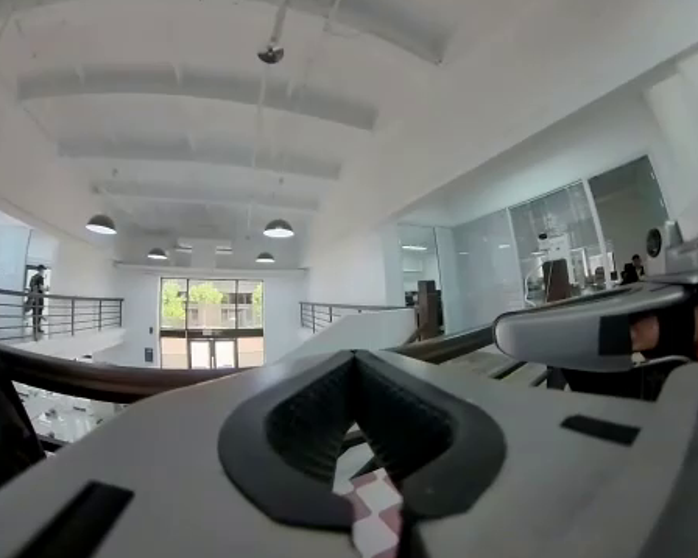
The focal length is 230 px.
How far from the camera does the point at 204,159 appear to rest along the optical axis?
3.448 m

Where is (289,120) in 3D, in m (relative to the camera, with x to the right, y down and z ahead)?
(-0.904, -2.295, 2.910)

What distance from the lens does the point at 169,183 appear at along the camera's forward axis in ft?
12.919

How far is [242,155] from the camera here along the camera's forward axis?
3613 mm

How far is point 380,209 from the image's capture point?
10.480 feet

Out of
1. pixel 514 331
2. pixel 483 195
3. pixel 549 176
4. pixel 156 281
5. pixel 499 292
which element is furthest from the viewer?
pixel 156 281

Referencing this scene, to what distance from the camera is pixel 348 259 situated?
4.449m

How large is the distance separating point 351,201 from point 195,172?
10.124 feet

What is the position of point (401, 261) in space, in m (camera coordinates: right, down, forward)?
(0.827, -0.274, 3.675)

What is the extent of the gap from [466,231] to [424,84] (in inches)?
105.45

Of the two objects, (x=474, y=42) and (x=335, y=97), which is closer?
(x=474, y=42)

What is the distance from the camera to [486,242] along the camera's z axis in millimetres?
3663

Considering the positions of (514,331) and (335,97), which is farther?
(335,97)

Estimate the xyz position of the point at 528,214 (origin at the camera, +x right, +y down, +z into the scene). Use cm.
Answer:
(277.2, -90.1, 298.6)

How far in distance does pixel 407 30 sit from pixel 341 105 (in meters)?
1.430

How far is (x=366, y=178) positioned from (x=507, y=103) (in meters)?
2.353

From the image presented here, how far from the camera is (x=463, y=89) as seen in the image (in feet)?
5.507

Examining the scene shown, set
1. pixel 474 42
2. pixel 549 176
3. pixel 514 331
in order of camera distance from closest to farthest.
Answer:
pixel 514 331 → pixel 474 42 → pixel 549 176

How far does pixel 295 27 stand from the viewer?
1519mm

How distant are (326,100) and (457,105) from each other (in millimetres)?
1832

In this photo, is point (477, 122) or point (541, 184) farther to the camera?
point (541, 184)

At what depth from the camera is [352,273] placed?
4.318m

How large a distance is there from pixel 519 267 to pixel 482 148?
92.51 inches
